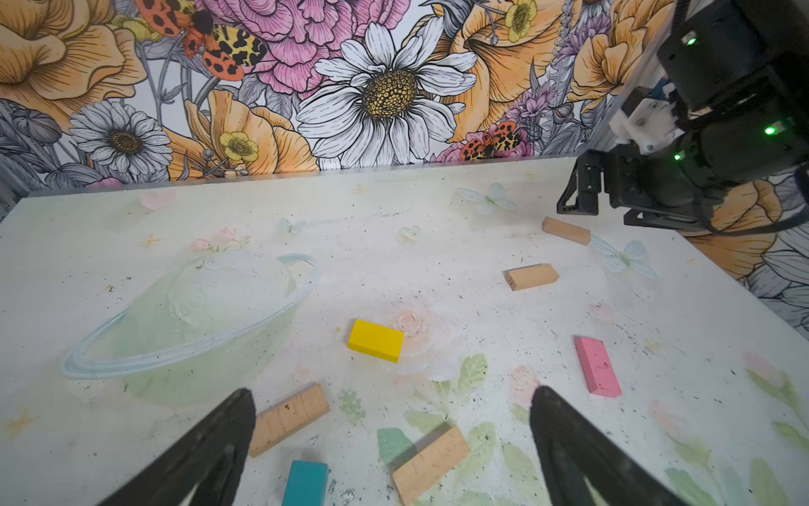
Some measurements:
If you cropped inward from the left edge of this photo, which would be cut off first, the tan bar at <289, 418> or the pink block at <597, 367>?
the tan bar

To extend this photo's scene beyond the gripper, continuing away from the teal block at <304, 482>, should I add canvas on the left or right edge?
right

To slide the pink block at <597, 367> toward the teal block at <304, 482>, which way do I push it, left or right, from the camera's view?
left

